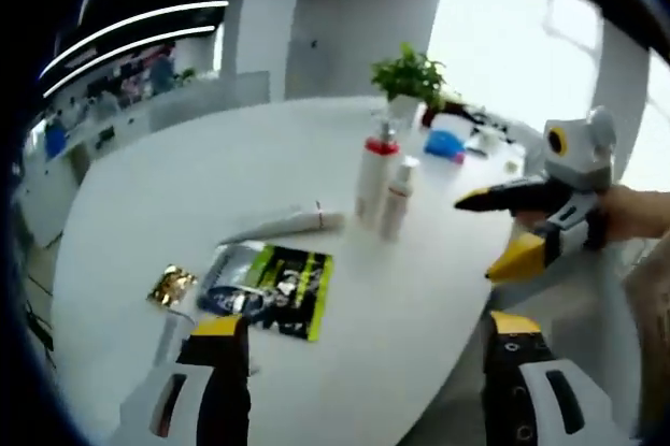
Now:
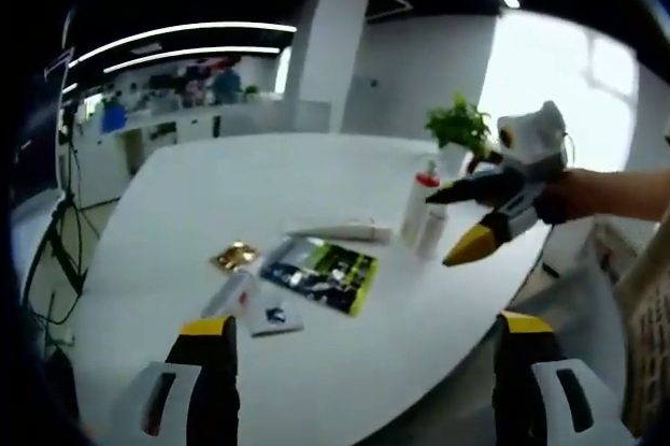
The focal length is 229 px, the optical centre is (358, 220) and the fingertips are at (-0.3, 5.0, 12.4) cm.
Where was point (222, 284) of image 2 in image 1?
[160, 327]
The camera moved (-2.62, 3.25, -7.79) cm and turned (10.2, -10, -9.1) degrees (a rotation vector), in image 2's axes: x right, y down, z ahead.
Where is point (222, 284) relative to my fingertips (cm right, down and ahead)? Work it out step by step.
Same point in image 1: (160, 327)
Lens distortion: too large to triangulate
Depth ≈ 26.0 cm
Right of the camera ≈ -18.4 cm
Down from the camera ≈ 8.6 cm
From the fingertips = (right, down, depth) − fingertips = (-18.4, 8.6, 26.0) − (-0.3, 5.0, 12.4) = (-18.1, 3.6, 13.6) cm
Between the fingers? no
